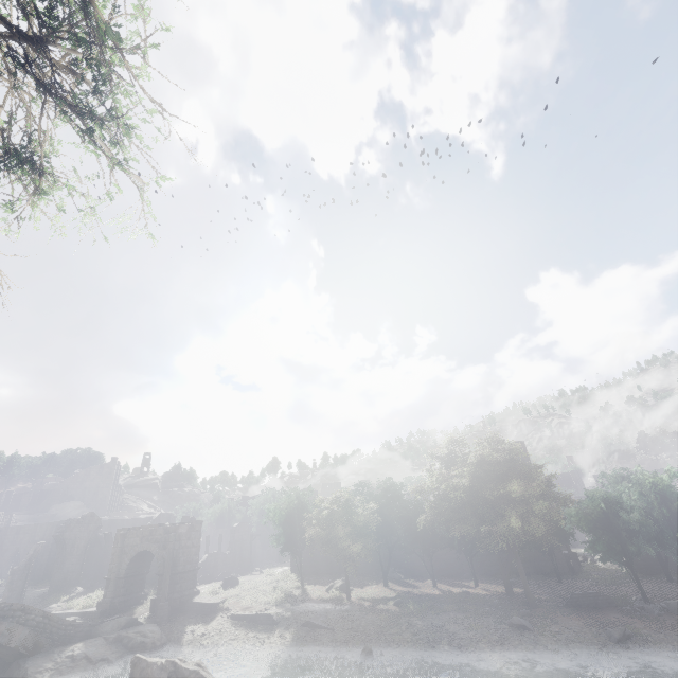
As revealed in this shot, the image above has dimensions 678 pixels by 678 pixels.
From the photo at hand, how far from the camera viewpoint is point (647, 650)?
19.0 metres

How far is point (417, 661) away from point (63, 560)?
3799 centimetres

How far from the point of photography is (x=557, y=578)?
31828 millimetres

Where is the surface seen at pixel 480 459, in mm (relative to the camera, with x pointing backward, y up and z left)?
(-27328, -9693, -11401)

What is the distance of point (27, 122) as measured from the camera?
3.17 metres

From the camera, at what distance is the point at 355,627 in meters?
23.2

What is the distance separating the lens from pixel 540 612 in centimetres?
2361

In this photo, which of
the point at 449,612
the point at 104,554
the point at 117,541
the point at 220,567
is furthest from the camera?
the point at 220,567

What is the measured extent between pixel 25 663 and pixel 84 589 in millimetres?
22548

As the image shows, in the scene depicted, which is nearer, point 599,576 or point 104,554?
point 599,576

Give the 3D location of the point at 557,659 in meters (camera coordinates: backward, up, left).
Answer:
(-18.69, -17.67, -12.06)

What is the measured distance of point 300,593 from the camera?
30.3 metres

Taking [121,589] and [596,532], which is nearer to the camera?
[596,532]

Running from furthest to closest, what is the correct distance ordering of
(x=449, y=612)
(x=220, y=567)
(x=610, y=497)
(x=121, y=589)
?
1. (x=220, y=567)
2. (x=121, y=589)
3. (x=610, y=497)
4. (x=449, y=612)

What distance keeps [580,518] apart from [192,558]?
32.4 meters

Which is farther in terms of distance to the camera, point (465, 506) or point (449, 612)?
point (465, 506)

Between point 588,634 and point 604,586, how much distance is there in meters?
12.1

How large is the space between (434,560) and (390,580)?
6331mm

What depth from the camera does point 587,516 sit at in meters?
26.1

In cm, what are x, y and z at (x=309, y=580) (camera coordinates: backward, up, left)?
(-3619, -2573, 311)

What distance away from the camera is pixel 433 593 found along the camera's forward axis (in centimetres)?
2917

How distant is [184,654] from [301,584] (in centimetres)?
1277

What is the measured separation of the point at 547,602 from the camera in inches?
996
